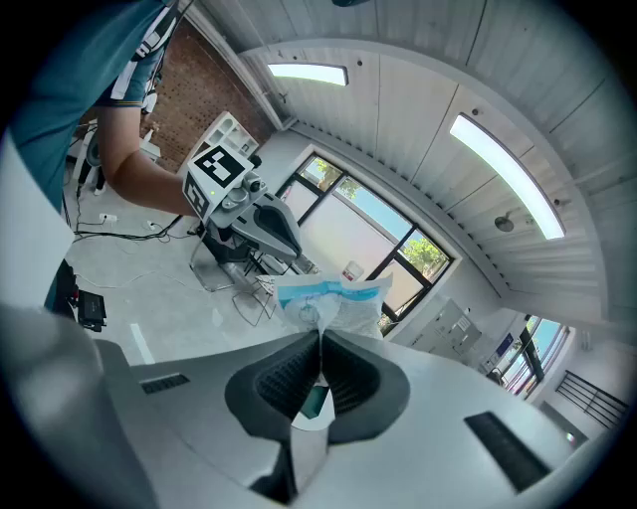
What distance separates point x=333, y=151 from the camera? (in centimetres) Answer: Approx. 272 centimetres.
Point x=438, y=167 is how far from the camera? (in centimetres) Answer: Approx. 150 centimetres.
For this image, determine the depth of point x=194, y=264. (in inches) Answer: Approx. 65 inches.
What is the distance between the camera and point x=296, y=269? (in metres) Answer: Approx. 3.14 metres.
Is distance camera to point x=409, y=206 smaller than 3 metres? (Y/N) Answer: Y.
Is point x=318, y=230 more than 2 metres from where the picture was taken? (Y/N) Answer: Y.
